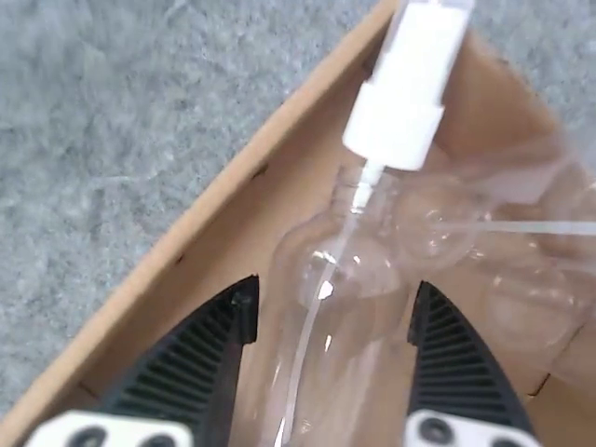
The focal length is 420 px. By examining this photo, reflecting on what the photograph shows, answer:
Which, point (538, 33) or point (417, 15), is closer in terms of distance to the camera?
point (417, 15)

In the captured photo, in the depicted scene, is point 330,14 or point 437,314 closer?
point 437,314

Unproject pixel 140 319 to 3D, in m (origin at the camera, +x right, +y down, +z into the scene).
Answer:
(-0.059, 0.034, 0.150)

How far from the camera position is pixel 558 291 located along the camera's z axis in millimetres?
176

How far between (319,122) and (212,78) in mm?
42

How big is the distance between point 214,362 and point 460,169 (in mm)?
122

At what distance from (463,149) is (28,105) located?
157 mm

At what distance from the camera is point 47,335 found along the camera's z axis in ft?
0.479

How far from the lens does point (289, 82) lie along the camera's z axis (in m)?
0.158

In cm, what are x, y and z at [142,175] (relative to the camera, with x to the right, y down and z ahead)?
(-5.9, -1.8, 15.1)

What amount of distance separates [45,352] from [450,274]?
152 millimetres

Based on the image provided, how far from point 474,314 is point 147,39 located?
163 mm

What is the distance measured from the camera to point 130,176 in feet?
0.492

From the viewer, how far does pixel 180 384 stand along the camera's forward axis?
8.9 cm

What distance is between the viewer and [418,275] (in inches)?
6.55

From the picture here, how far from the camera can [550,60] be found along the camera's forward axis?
17.8 centimetres

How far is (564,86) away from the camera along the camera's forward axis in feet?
0.591

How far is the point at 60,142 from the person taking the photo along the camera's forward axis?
0.483 ft

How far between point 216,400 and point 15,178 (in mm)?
111

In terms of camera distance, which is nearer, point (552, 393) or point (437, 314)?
point (437, 314)

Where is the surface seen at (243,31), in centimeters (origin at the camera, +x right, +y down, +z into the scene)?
(-2.3, -7.1, 15.5)
